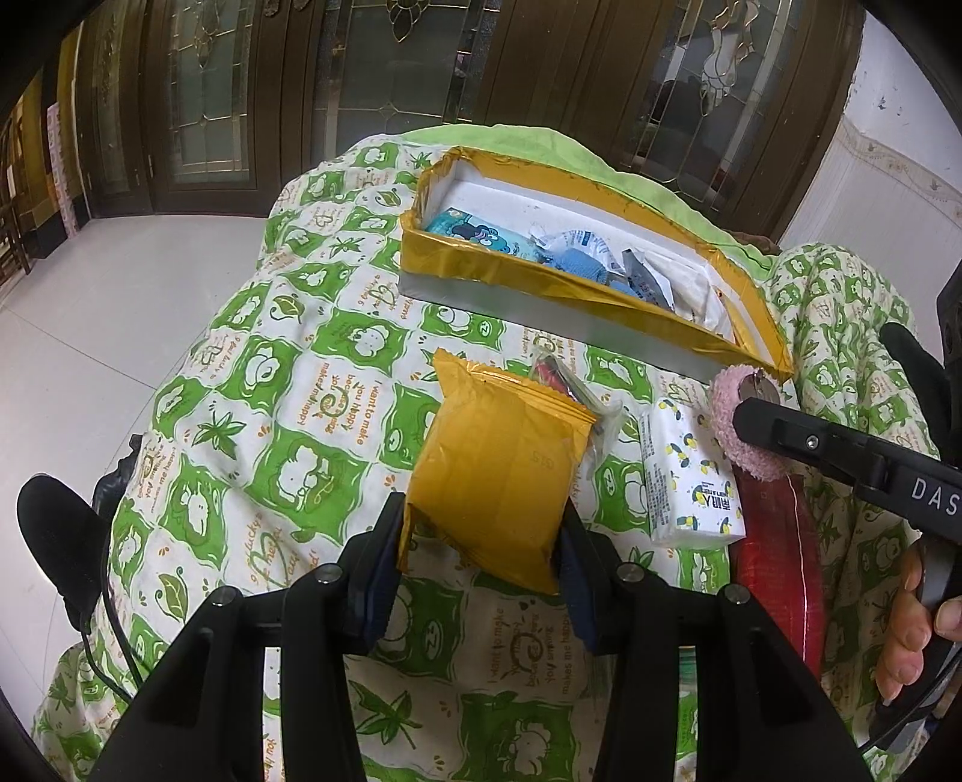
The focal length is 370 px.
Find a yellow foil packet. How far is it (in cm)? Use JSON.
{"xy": [492, 476], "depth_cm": 10.2}
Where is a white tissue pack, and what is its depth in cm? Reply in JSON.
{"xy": [689, 479], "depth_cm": 14.7}
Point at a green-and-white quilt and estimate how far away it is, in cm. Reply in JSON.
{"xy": [278, 441], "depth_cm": 13.7}
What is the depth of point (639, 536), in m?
0.148
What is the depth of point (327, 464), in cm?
13.7
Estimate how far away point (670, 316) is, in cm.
18.2
